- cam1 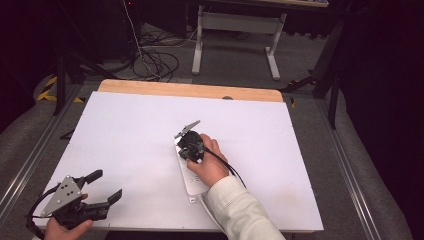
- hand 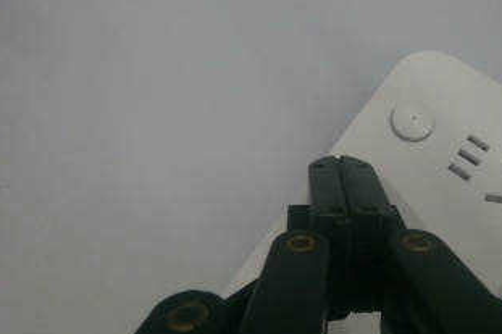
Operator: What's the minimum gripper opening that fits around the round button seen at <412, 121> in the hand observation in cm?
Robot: 1.4 centimeters
